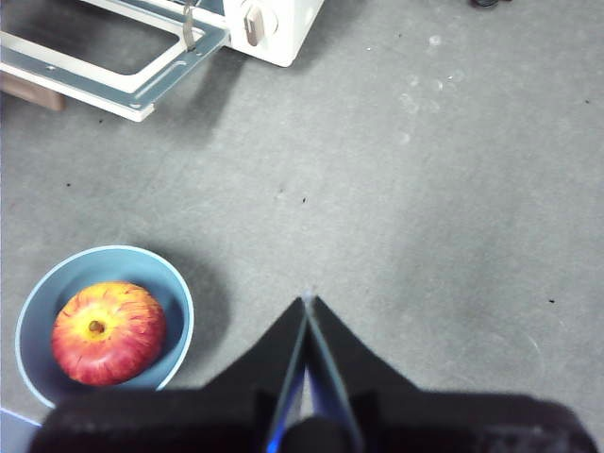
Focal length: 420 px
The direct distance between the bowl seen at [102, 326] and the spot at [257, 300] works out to 12.6 cm.
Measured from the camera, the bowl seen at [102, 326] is 29.6 cm away.
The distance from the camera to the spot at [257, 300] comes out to 37.6 cm.
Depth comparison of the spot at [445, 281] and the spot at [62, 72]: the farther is the spot at [445, 281].
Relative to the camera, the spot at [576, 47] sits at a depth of 51.4 cm.
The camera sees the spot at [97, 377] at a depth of 28.9 cm.
